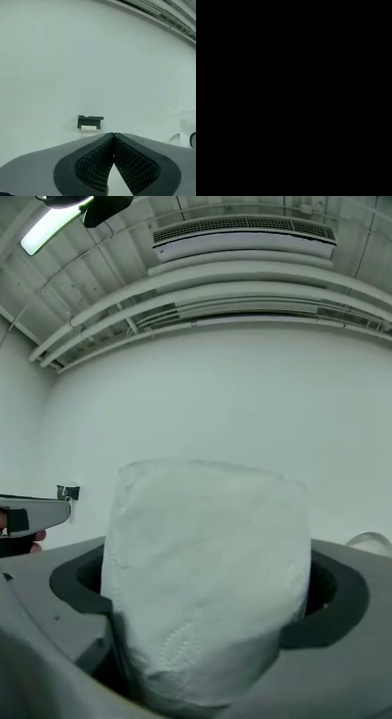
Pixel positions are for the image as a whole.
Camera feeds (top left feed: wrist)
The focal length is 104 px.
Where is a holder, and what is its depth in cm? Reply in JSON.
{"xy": [89, 123], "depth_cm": 76.2}
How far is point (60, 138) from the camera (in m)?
0.672
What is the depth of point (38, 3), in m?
0.870
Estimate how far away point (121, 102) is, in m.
0.927
